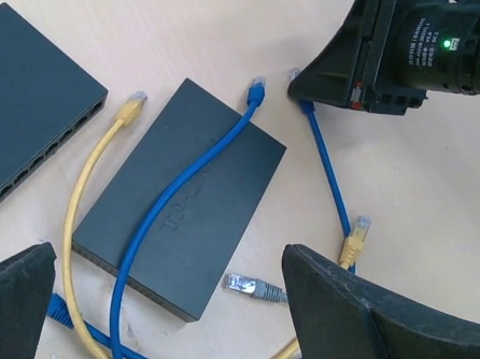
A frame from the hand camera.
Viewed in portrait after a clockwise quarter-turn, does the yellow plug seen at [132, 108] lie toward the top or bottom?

top

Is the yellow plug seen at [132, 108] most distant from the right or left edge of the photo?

right

